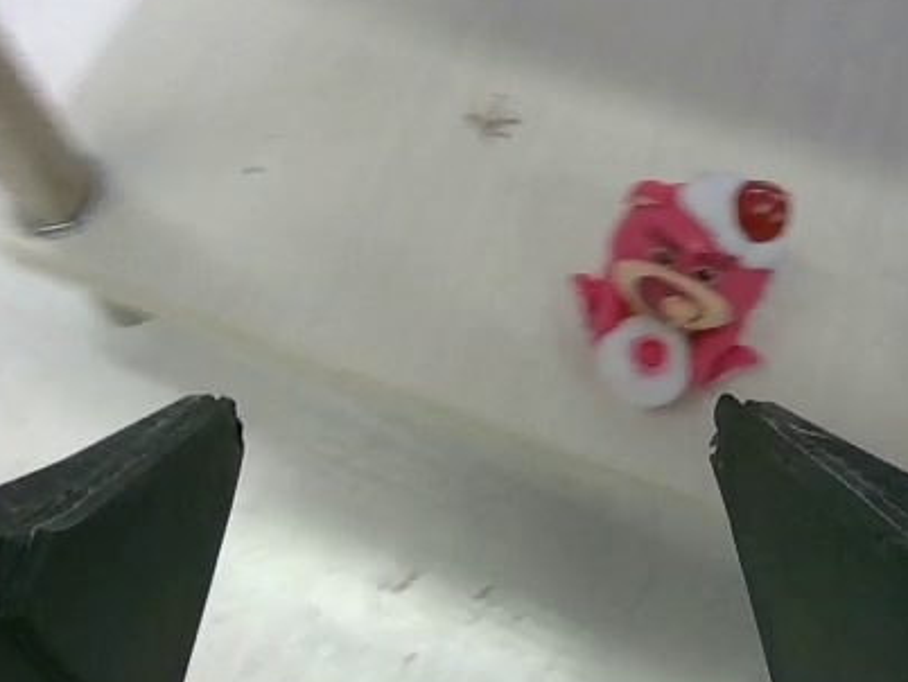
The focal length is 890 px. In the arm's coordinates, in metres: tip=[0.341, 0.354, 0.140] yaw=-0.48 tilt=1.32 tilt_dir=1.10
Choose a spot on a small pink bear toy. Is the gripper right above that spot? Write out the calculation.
Small pink bear toy: at (678, 283)
Where the gripper would land: (474, 529)
Gap right in the picture ≈ 0.046 m
Gap up in the picture ≈ 0.034 m
Picture right, in the arm's axes = (cos(yaw), sin(yaw)) = (cos(-0.48), sin(-0.48)) = (0.887, -0.462)
Picture up, in the arm's axes = (-sin(yaw), cos(yaw)) = (0.462, 0.887)
Move = gap right × picture right + gap up × picture up = 0.046 × (0.887, -0.462) + 0.034 × (0.462, 0.887) = (0.057, 0.009) m
New position = tip + move = (0.341, 0.354) + (0.057, 0.009) = (0.398, 0.363) m
Distance to move = √(0.057² + 0.009²) = 0.058 m
Lined up (within 0.02 m)? 0.058 ≥ 0.02, so no
